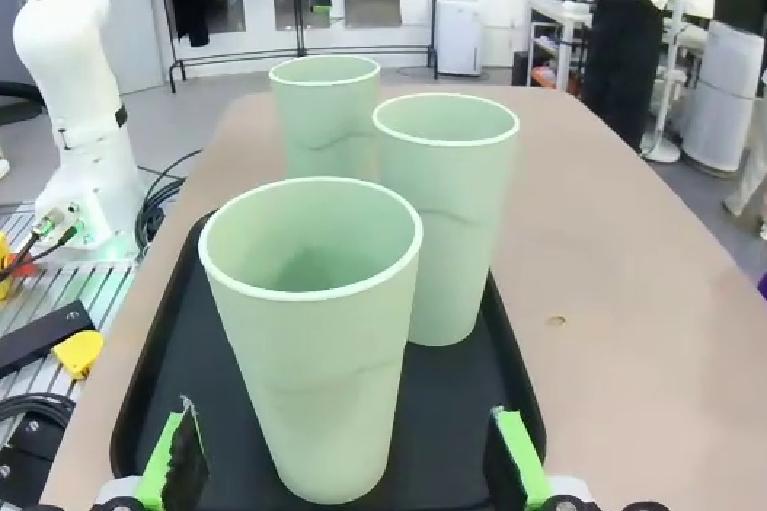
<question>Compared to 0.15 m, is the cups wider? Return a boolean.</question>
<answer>false</answer>
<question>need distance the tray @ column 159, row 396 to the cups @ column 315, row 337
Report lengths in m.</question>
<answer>0.200 m</answer>
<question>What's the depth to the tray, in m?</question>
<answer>0.337 m</answer>
